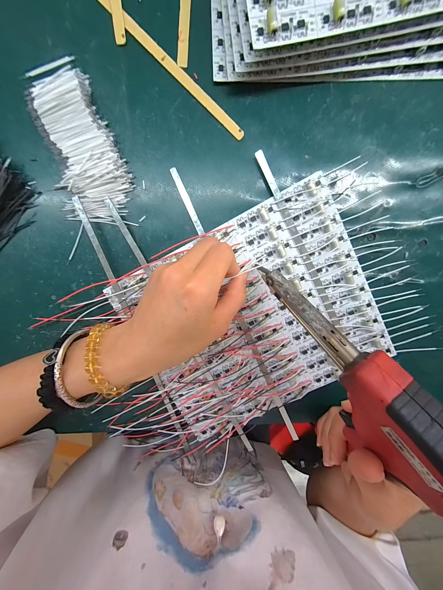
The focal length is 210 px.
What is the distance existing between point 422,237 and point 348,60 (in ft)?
0.544

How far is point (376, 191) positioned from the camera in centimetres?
18.9

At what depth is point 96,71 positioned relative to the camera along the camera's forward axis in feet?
0.574

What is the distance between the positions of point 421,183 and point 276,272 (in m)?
0.166

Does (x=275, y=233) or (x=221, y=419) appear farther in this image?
(x=221, y=419)

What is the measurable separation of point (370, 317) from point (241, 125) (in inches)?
8.56

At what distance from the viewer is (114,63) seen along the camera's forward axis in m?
0.174

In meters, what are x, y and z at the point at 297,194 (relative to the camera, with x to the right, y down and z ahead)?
(0.069, -0.092, 0.188)

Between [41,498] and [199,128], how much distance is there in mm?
363

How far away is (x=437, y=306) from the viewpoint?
0.683 ft

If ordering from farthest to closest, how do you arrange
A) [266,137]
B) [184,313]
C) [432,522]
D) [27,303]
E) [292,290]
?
[432,522] → [27,303] → [266,137] → [292,290] → [184,313]

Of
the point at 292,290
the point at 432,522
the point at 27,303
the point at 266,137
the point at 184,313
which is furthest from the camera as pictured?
the point at 432,522

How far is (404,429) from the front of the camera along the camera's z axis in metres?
0.109

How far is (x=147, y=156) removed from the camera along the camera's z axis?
0.610ft

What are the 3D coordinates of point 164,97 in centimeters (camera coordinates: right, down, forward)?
(-5.0, -17.2, 17.9)

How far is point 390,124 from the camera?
184 mm

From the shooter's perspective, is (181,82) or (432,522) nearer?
(181,82)

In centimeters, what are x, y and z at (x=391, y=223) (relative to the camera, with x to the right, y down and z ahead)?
(16.5, -6.9, 19.8)

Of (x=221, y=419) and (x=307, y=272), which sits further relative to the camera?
(x=221, y=419)

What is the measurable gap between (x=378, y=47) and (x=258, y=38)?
99 mm

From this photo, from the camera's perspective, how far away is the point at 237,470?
235 mm

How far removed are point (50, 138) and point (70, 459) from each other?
31.9 cm

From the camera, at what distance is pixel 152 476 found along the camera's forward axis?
0.212 meters
